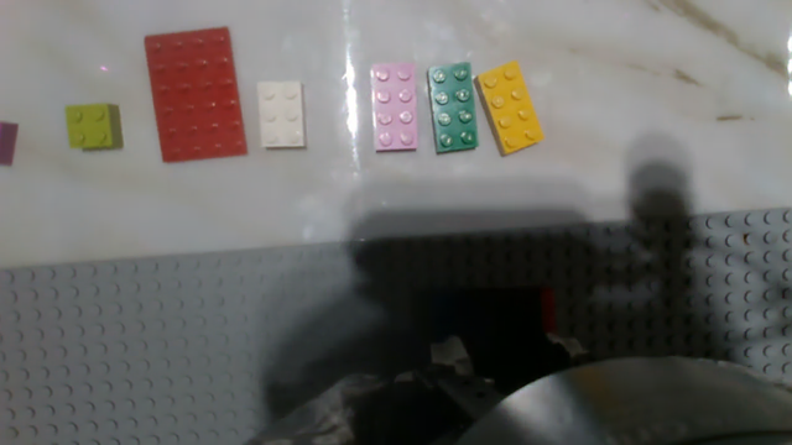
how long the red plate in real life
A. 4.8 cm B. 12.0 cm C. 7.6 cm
A
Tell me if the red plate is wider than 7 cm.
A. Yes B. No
B
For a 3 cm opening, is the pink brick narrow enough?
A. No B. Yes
B
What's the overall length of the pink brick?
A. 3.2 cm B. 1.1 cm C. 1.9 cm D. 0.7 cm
A
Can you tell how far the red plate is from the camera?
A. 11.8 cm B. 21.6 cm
B
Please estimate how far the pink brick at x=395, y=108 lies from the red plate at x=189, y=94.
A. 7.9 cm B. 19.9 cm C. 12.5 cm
A
